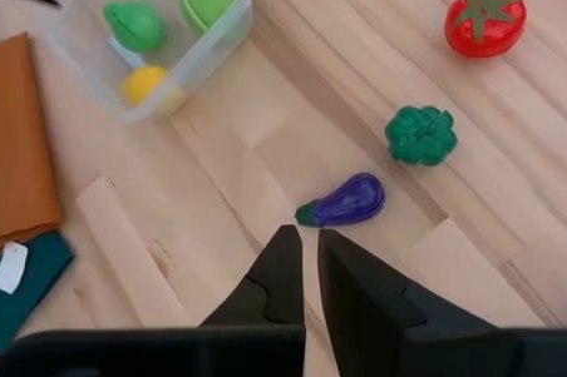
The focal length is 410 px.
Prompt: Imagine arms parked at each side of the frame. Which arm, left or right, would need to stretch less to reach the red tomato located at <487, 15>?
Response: right

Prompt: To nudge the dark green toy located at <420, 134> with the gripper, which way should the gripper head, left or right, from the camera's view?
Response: right

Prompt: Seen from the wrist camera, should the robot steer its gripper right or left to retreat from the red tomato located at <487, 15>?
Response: left

